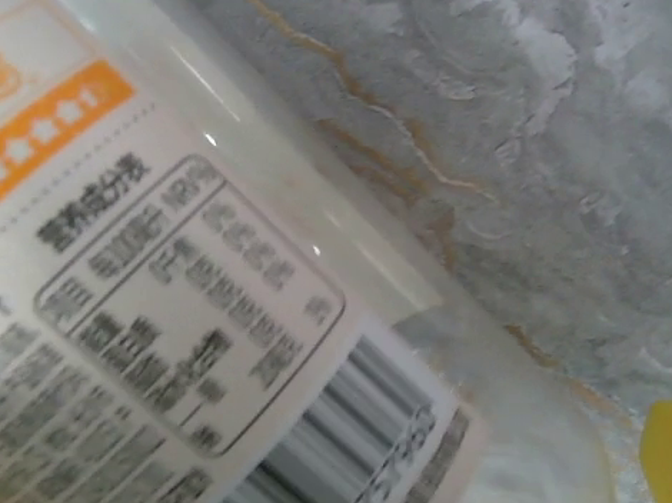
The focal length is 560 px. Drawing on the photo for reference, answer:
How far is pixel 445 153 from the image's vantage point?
96mm

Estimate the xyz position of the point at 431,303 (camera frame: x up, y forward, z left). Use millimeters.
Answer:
(-10, 104, -18)

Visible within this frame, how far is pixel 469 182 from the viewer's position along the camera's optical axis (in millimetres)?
97

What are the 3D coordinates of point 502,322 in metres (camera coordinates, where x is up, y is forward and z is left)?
(-0.013, 0.105, -0.032)

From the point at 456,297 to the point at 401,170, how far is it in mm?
26

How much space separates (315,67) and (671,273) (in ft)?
0.25

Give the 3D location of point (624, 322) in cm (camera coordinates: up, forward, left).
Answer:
(-1.3, 10.4, -5.5)

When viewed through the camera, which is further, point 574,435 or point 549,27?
point 574,435

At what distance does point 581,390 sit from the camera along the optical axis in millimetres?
109

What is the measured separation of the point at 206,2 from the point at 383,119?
0.04m

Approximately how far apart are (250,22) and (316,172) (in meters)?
0.03

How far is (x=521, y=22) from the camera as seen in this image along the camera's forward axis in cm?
8.9

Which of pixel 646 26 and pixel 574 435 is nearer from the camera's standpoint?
pixel 646 26

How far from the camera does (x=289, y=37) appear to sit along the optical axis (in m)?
0.09

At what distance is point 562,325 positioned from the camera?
0.10 meters

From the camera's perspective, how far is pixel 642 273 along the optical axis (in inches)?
3.98

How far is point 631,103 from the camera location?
0.302 feet

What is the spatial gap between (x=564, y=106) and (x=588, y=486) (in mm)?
77

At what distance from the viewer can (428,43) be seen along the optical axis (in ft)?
0.30

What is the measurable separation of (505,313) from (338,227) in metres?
0.04
